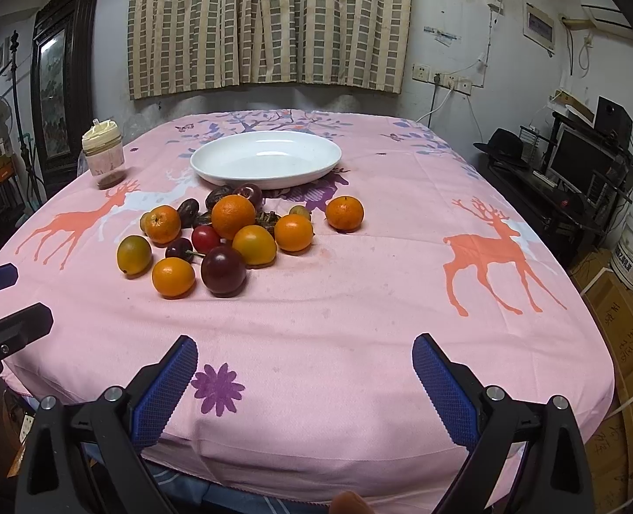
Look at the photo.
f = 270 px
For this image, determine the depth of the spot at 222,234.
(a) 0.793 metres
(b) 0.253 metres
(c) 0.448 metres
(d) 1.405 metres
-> (b)
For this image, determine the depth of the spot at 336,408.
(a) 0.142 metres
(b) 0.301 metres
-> (a)
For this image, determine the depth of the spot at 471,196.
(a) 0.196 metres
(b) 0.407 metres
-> (b)
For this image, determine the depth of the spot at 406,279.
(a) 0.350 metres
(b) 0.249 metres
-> (b)
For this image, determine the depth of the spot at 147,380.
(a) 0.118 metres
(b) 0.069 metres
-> (b)
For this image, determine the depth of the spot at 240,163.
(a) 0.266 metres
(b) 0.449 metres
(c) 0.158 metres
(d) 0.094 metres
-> (b)
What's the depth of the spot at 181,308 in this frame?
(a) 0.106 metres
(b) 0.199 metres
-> (b)
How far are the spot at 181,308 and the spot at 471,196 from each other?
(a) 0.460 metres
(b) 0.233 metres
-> (a)
